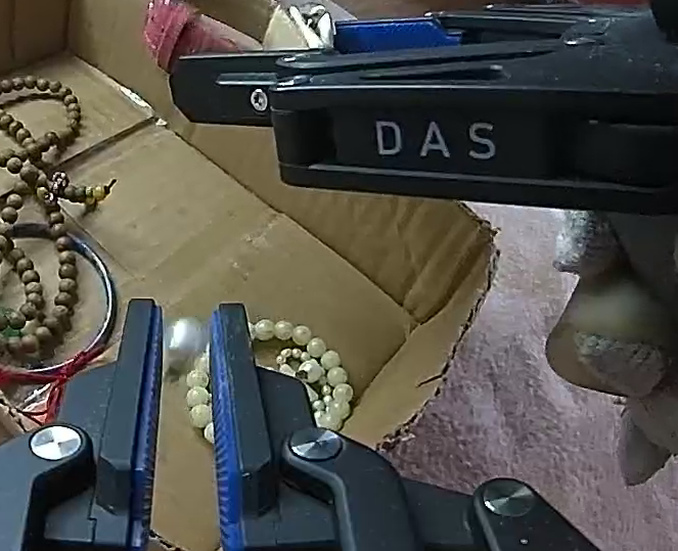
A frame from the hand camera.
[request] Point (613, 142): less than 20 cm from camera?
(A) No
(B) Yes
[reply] B
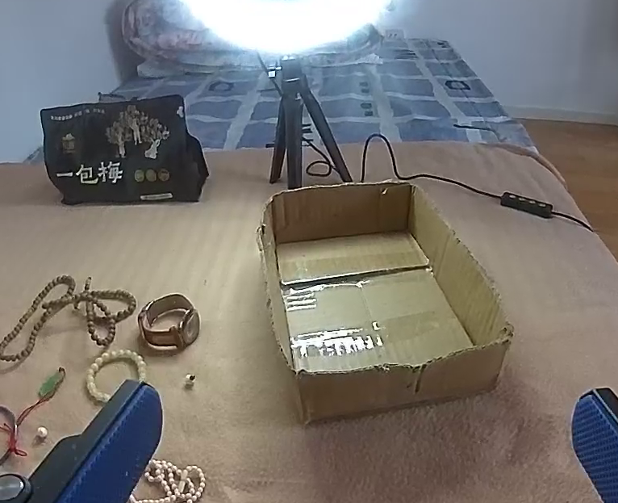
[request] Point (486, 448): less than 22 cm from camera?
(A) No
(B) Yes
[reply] A
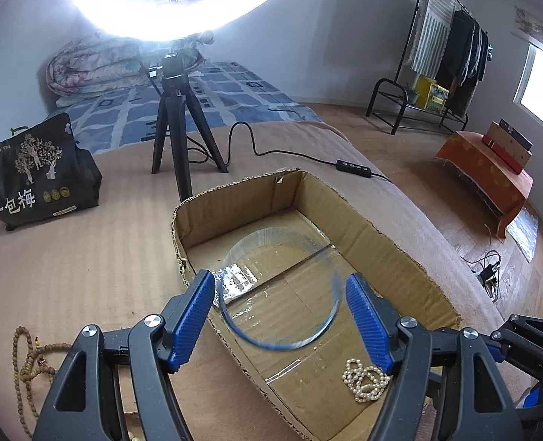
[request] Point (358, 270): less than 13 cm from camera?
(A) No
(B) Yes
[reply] A
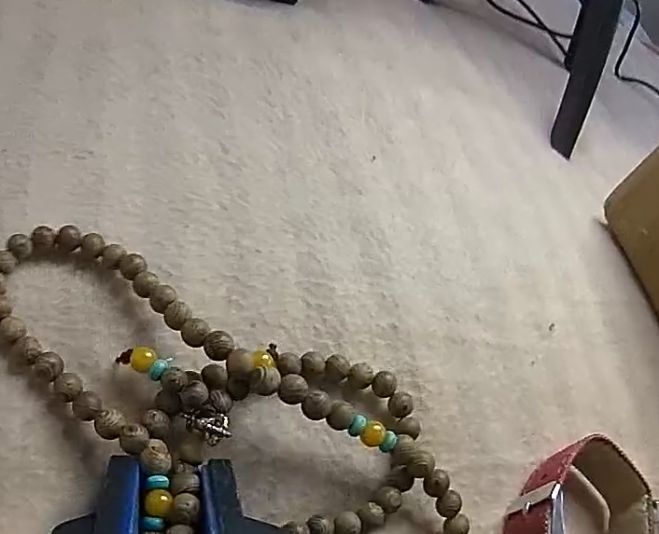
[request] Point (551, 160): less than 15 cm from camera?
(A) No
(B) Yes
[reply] A
